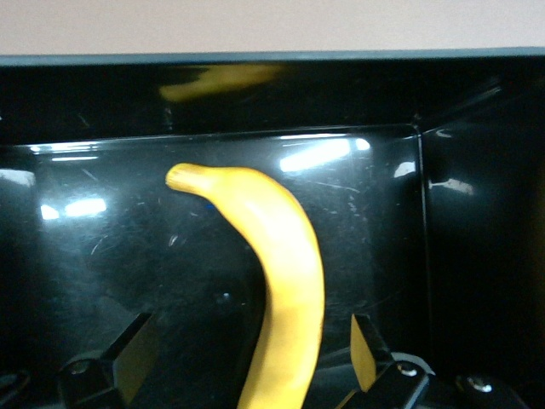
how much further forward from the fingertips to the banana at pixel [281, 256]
Approx. 0.02 m.
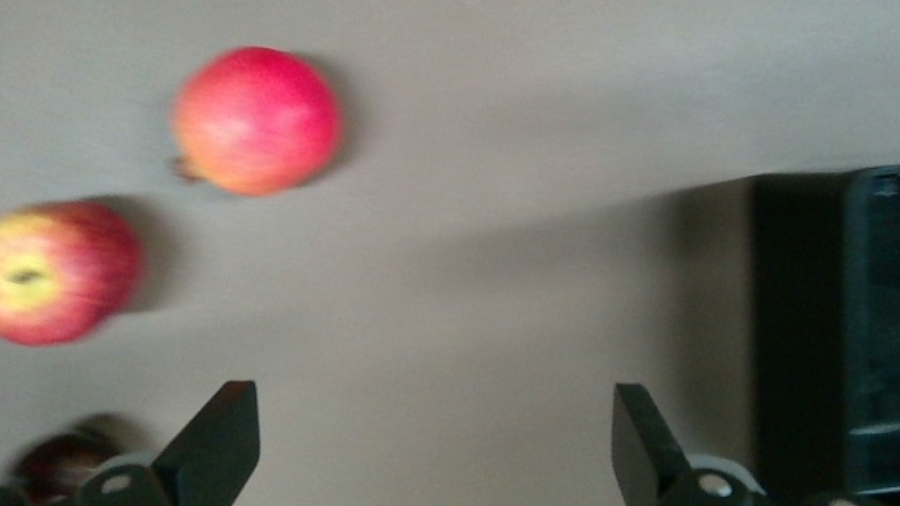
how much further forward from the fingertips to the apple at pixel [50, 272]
Approx. 0.12 m.
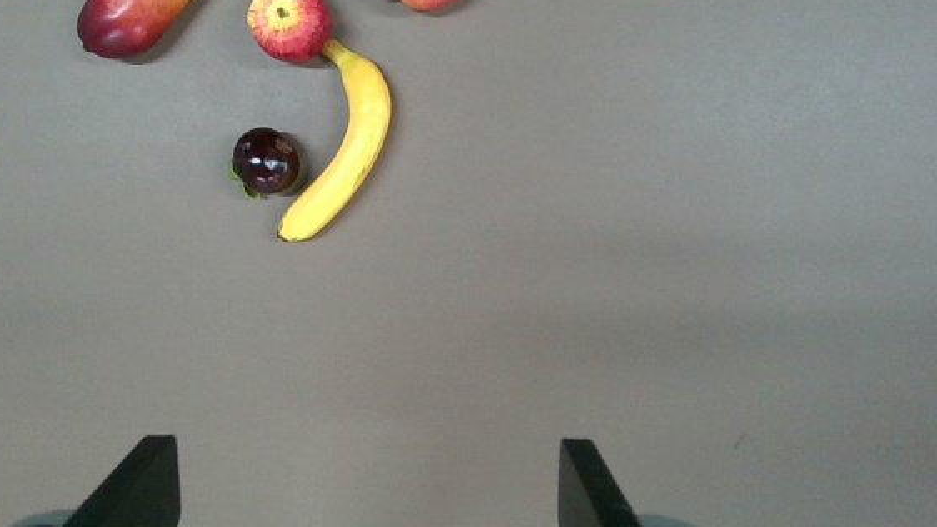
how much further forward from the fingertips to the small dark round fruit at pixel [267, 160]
Approx. 0.42 m.
